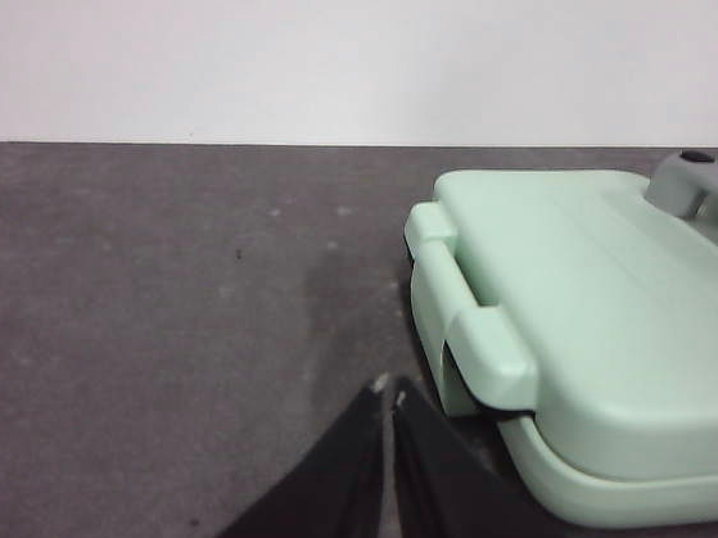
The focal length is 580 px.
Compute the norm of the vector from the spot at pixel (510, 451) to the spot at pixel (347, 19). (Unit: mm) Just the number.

539

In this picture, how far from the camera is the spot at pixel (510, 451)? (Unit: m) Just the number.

0.264

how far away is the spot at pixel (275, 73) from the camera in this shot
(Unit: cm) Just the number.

67.5

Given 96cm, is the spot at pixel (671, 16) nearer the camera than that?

Yes

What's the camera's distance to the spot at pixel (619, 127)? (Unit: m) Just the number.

0.756

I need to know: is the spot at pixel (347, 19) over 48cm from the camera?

Yes

